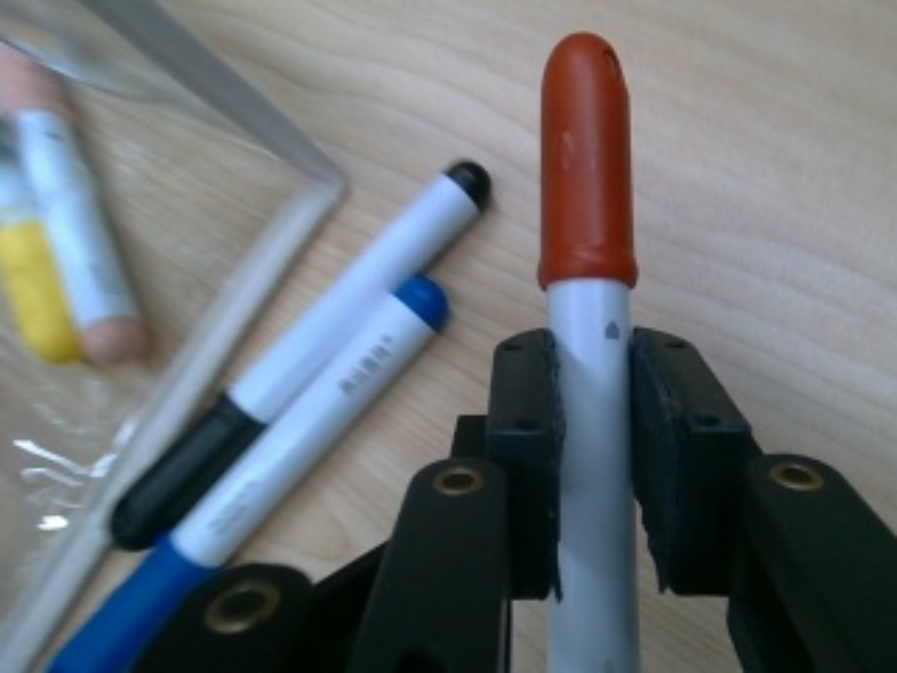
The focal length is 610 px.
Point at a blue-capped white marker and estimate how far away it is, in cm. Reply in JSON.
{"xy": [407, 315], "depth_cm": 15.7}
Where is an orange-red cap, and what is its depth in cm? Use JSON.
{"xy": [584, 96], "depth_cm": 10.0}
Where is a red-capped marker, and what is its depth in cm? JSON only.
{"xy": [590, 264], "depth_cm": 9.7}
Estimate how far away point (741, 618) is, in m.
0.072
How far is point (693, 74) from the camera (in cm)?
18.2
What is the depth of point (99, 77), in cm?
20.6
